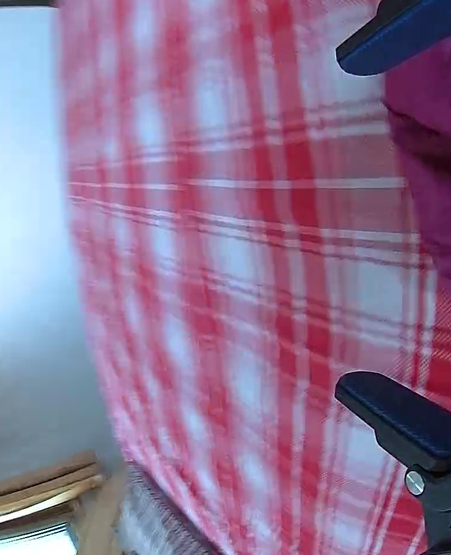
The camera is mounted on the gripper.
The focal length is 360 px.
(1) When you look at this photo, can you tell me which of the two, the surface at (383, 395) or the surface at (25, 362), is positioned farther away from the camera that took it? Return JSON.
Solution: {"estimate": "surface at (25, 362)"}
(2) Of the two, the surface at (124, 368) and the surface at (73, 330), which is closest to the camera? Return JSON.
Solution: {"estimate": "surface at (124, 368)"}
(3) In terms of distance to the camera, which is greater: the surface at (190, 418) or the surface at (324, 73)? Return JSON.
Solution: {"estimate": "surface at (190, 418)"}
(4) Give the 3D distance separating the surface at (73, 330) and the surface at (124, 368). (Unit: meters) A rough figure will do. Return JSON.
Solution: {"estimate_m": 1.11}
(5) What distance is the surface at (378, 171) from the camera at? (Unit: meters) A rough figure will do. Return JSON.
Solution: {"estimate_m": 0.21}
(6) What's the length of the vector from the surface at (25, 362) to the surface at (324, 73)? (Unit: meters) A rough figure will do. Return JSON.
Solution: {"estimate_m": 1.89}
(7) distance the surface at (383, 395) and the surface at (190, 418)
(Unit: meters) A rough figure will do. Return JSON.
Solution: {"estimate_m": 0.53}
